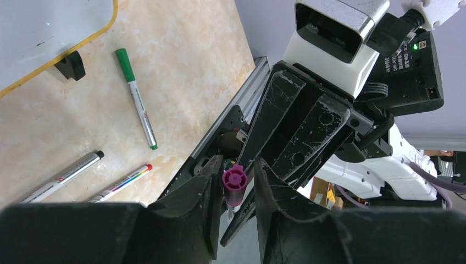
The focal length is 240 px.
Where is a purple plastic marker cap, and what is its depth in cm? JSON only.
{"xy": [233, 178], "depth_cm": 11.6}
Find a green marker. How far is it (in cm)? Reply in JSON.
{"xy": [122, 55], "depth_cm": 29.8}
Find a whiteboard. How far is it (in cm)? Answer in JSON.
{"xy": [47, 27], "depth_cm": 19.8}
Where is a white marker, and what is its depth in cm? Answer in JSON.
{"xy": [136, 175], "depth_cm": 31.8}
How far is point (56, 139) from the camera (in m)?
0.246
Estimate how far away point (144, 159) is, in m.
0.339
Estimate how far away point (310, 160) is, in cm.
17.5
